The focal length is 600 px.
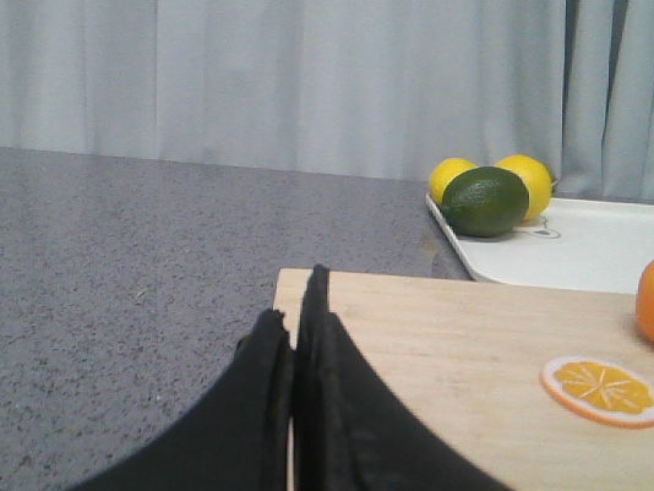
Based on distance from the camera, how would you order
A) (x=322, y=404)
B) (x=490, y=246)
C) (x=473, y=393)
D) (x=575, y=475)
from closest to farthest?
(x=322, y=404)
(x=575, y=475)
(x=473, y=393)
(x=490, y=246)

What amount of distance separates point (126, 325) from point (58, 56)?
0.500m

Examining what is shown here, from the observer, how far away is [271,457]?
7.4cm

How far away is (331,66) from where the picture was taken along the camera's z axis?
73.5 cm

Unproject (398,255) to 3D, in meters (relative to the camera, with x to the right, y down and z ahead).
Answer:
(0.061, 0.008, 0.517)

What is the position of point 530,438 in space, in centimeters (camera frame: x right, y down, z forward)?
(8.9, 8.4, 27.3)

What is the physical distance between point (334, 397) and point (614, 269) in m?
0.496

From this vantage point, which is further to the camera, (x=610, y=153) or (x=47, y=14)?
(x=610, y=153)

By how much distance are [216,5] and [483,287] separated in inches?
19.13

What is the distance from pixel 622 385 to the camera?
31.6cm

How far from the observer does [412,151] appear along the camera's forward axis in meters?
0.775

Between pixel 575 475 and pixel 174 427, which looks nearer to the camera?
pixel 174 427

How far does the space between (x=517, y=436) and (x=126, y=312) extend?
239 millimetres

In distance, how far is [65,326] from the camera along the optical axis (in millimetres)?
358

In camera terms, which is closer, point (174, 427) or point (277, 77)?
point (174, 427)

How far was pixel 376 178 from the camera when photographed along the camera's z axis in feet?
2.577

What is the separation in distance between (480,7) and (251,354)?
711 mm

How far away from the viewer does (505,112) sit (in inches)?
29.86

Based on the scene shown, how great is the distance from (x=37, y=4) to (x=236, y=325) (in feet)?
1.807

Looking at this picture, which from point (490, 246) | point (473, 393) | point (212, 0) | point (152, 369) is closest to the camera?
point (473, 393)

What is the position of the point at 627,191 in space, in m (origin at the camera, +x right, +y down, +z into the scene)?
(0.390, -0.071, 0.799)

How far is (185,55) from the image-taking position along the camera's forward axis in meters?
0.725

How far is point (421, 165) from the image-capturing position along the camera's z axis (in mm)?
782
